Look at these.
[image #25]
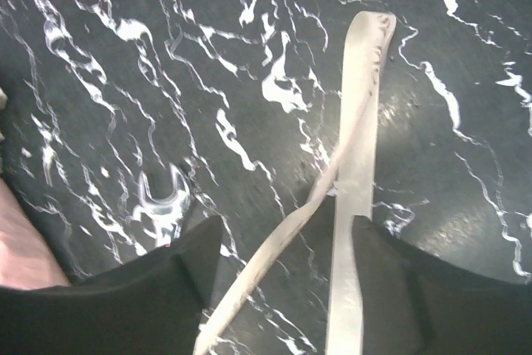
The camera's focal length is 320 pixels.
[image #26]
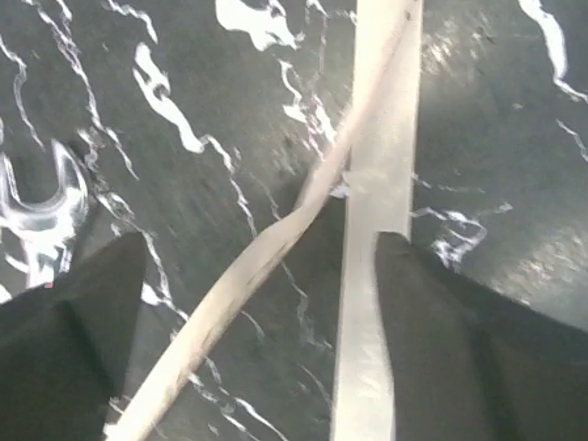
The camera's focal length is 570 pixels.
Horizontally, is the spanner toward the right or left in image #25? left
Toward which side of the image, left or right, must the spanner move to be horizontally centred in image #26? right
